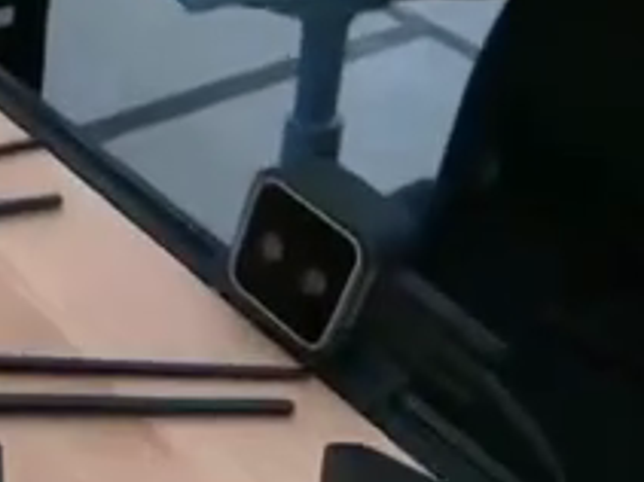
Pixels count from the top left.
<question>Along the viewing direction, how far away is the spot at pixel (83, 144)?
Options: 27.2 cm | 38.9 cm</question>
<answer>38.9 cm</answer>
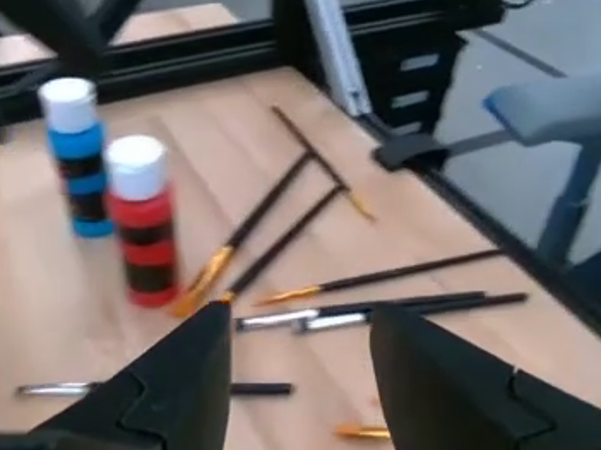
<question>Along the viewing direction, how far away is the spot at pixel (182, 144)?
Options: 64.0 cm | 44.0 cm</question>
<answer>44.0 cm</answer>
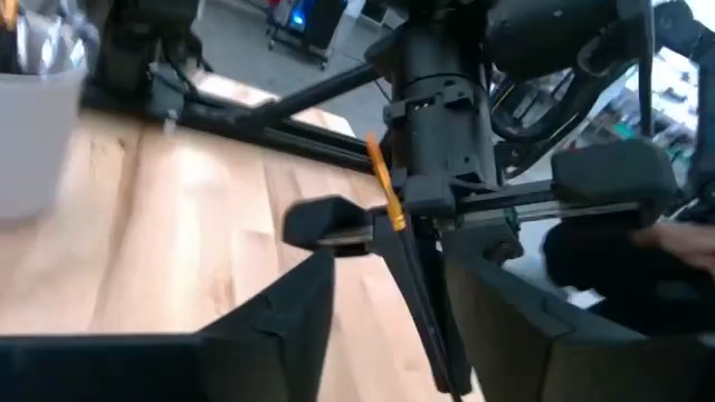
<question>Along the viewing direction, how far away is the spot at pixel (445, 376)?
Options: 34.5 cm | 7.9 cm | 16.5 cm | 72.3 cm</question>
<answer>16.5 cm</answer>
